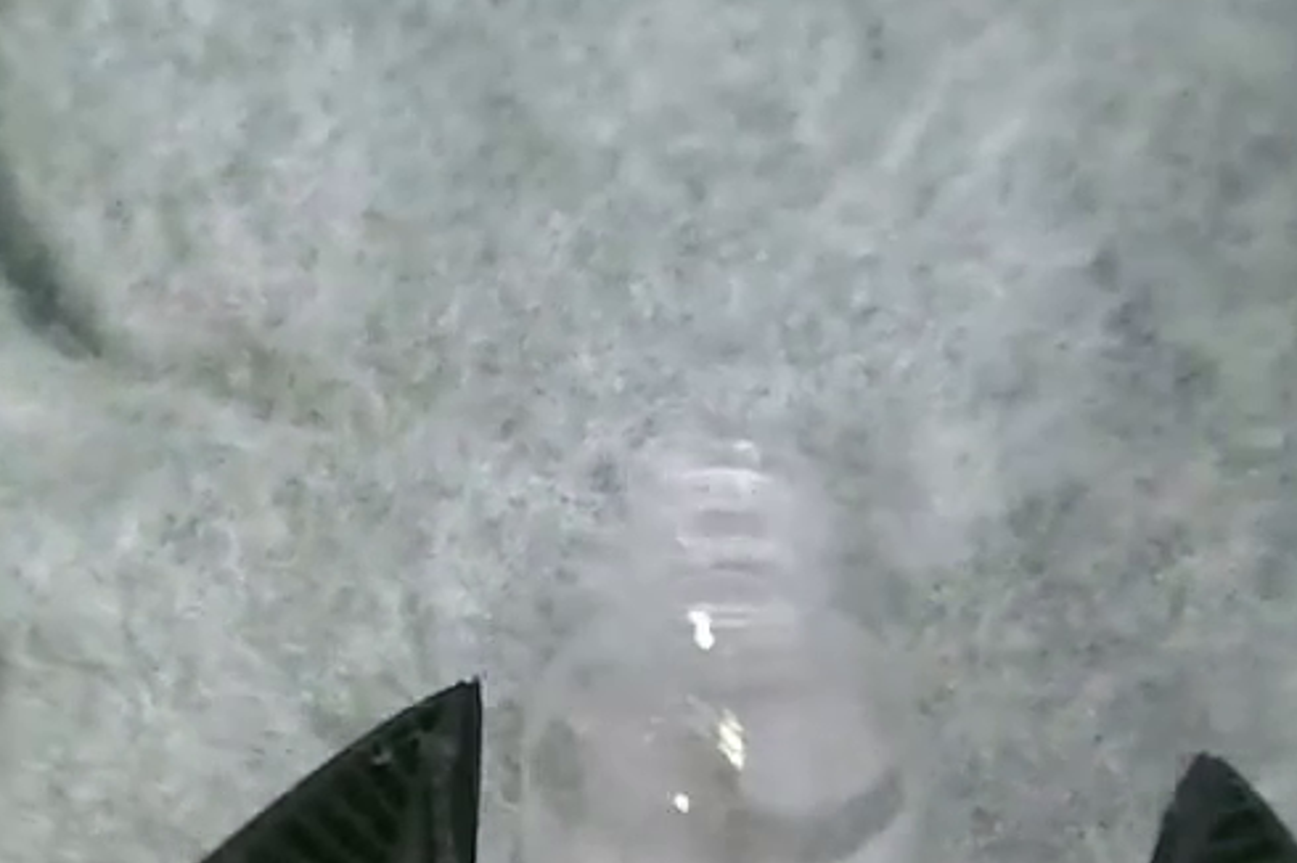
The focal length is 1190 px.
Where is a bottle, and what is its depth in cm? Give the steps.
Location: (721, 790)
Endpoints: (525, 806), (911, 806)
Apparent size = 911 - 525 = 386 px
Physical size: about 5.0 cm
Distance = focal length * physical size / apparent size = 1190 * 5.0 / 386 = 15.4 cm
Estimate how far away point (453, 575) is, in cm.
14.0
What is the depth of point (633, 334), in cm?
13.1
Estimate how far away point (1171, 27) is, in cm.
12.3
